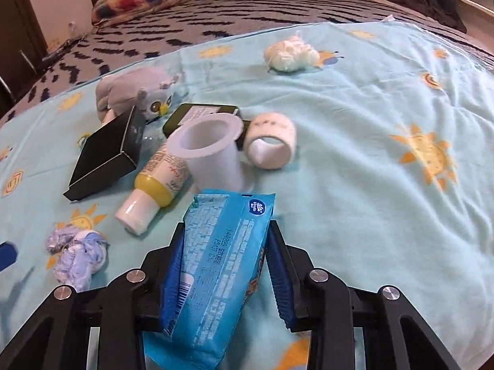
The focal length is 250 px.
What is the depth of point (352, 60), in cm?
28.1
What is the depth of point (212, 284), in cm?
9.0
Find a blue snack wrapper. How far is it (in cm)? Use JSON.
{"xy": [225, 225], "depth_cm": 10.7}
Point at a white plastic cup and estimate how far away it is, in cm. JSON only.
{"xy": [207, 150], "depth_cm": 14.1}
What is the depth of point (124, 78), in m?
0.258
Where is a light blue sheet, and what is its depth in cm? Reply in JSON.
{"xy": [396, 104], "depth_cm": 19.1}
